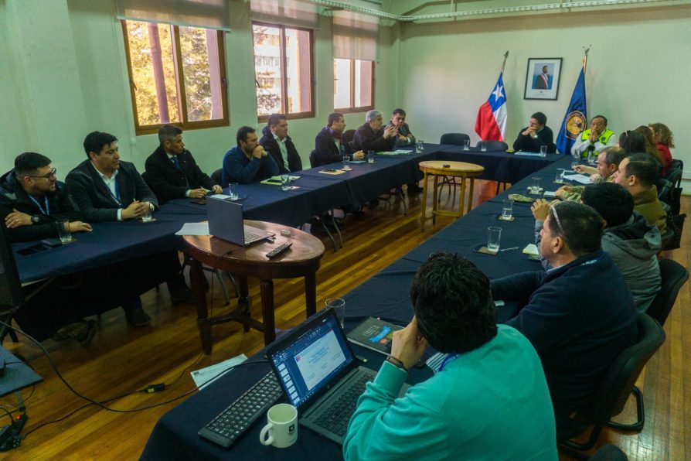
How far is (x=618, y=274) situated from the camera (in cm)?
143

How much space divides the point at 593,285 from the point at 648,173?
176 cm

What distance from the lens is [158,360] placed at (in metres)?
2.58

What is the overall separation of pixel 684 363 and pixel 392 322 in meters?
2.13

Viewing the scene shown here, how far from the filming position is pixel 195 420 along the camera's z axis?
44.4 inches

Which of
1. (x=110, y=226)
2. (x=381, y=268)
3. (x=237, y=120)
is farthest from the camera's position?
(x=237, y=120)

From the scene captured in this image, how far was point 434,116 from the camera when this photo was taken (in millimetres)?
8359

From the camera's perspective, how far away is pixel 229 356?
262 centimetres

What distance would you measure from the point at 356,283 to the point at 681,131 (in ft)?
18.8

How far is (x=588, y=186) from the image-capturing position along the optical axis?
79.9 inches

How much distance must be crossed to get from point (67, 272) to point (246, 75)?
435cm

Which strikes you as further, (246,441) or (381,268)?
(381,268)

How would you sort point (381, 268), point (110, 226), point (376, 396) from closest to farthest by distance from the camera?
point (376, 396) < point (110, 226) < point (381, 268)

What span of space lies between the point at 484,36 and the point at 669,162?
397 centimetres

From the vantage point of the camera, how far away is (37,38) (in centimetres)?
370

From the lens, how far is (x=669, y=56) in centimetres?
611

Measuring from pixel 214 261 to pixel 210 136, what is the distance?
3766 mm

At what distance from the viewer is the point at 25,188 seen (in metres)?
2.60

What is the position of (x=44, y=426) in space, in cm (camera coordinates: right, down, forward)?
(-143, 93, 207)

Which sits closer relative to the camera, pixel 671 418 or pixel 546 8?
pixel 671 418

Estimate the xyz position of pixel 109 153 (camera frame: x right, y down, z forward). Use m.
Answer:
(-1.62, -0.53, 3.00)

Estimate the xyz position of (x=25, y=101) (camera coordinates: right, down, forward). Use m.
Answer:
(-2.78, -1.12, 3.79)
